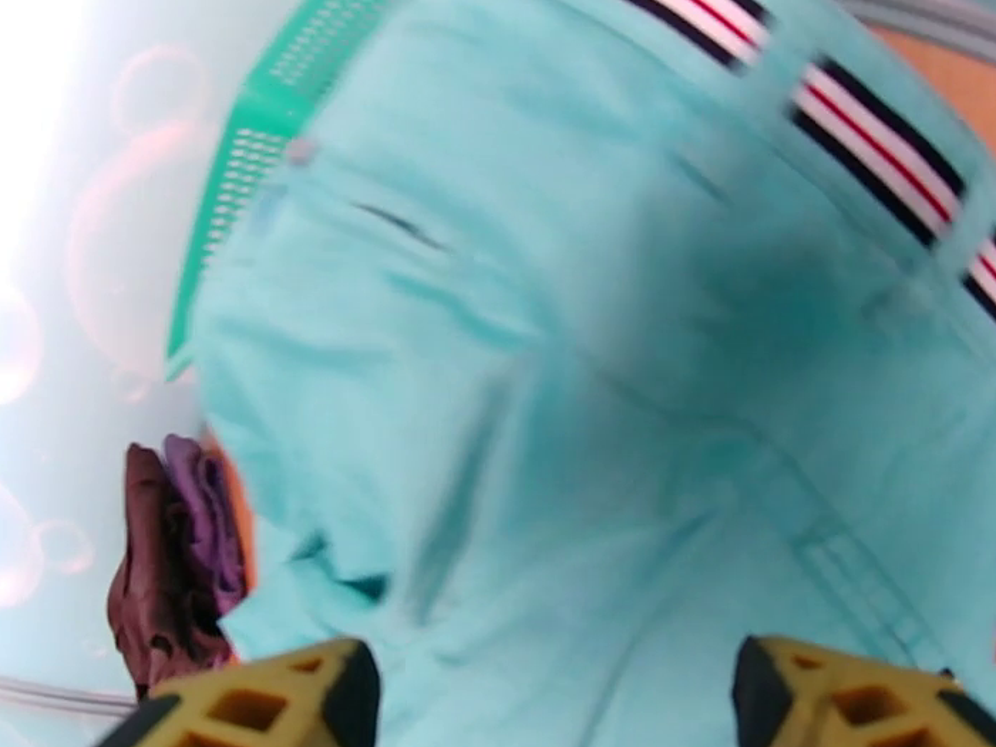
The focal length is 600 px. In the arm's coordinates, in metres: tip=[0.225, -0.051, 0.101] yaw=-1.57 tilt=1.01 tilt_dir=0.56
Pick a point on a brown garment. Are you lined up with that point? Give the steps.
Brown garment: at (160, 612)
Going straight down, the gripper lands at: (765, 618)
Offset right in the picture: about -0.407 m
Offset up in the picture: about -0.040 m
Picture right, in the arm's axes = (cos(yaw), sin(yaw)) = (cos(-1.57), sin(-1.57)) = (0.001, -1.000)
Picture up, in the arm's axes = (-sin(yaw), cos(yaw)) = (1.000, 0.001)
Move = offset right * picture right + offset up * picture up = -0.407 * (0.001, -1.000) + (-0.040) * (1.000, 0.001) = (-0.040, 0.407) m
Goal = tip + move = (0.225, -0.051) + (-0.040, 0.407) = (0.185, 0.356) m
Length of the move = sqrt((-0.040)^2 + 0.407^2) = 0.409 m
Lined up (within 0.02 m)? 0.409 >= 0.02, so no
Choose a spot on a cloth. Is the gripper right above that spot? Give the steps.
Cloth: at (212, 545)
Going straight down, the gripper lands at: (765, 618)
Offset right in the picture: about -0.441 m
Offset up in the picture: about 0.019 m
Picture right, in the arm's axes = (cos(yaw), sin(yaw)) = (cos(-1.57), sin(-1.57)) = (0.001, -1.000)
Picture up, in the arm's axes = (-sin(yaw), cos(yaw)) = (1.000, 0.001)
Move = offset right * picture right + offset up * picture up = -0.441 * (0.001, -1.000) + 0.019 * (1.000, 0.001) = (0.019, 0.441) m
Goal = tip + move = (0.225, -0.051) + (0.019, 0.441) = (0.244, 0.390) m
Length of the move = sqrt(0.019^2 + 0.441^2) = 0.441 m
Lined up (within 0.02 m)? 0.441 >= 0.02, so no
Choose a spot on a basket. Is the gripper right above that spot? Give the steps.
Basket: at (306, 56)
Going straight down, the gripper lands at: (765, 618)
Offset right in the picture: about -0.252 m
Offset up in the picture: about 0.358 m
Picture right, in the arm's axes = (cos(yaw), sin(yaw)) = (cos(-1.57), sin(-1.57)) = (0.001, -1.000)
Picture up, in the arm's axes = (-sin(yaw), cos(yaw)) = (1.000, 0.001)
Move = offset right * picture right + offset up * picture up = -0.252 * (0.001, -1.000) + 0.358 * (1.000, 0.001) = (0.358, 0.252) m
Goal = tip + move = (0.225, -0.051) + (0.358, 0.252) = (0.583, 0.201) m
Length of the move = sqrt(0.358^2 + 0.252^2) = 0.438 m
Lined up (within 0.02 m)? 0.438 >= 0.02, so no
